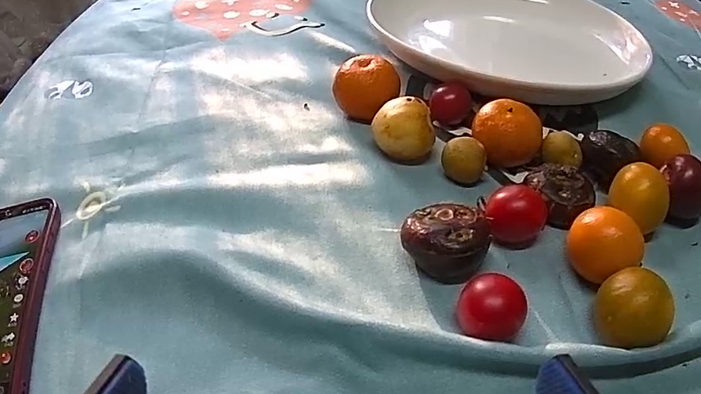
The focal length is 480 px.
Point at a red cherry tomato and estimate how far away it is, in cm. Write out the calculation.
Position in the image: (493, 301)
Endpoints: (485, 339), (498, 273)
Apparent size = sqrt((498 - 485)**2 + (339 - 273)**2) = 67 px
Real size ~ 2.8 cm
Depth = focal length * real size / apparent size = 480 * 2.8 / 67 = 20.1 cm
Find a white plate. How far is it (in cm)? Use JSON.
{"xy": [524, 39], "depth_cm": 40.4}
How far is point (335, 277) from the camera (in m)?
0.229
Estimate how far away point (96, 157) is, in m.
0.311
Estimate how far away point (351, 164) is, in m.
0.291
